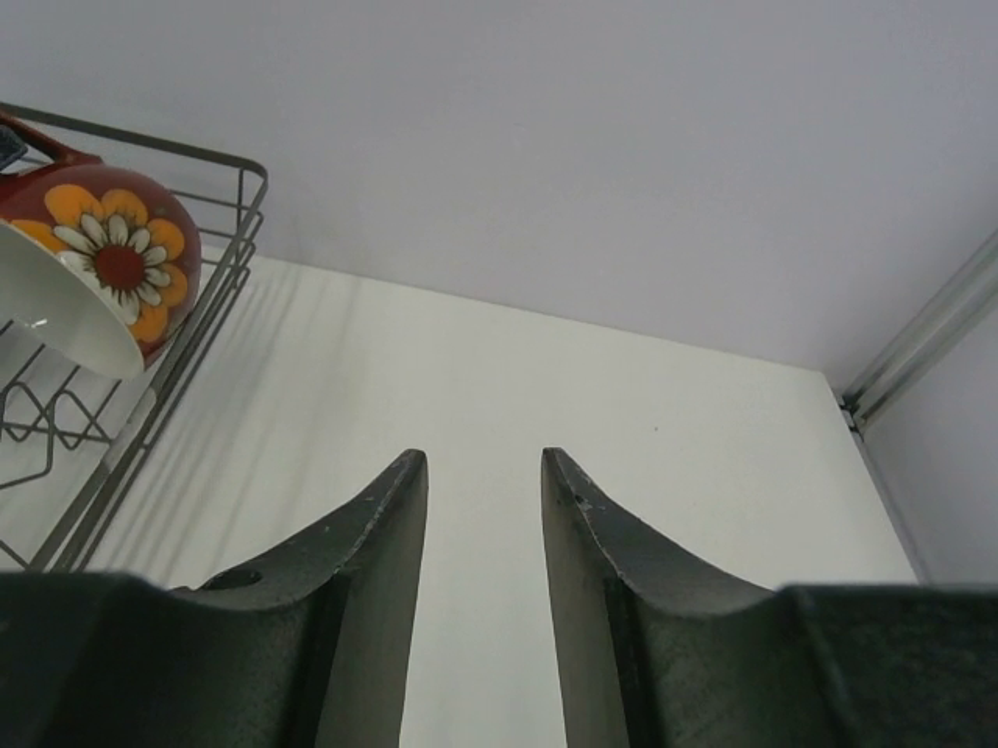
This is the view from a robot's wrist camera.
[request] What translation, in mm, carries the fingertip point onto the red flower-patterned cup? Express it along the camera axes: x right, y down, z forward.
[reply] [-182, -82, 131]
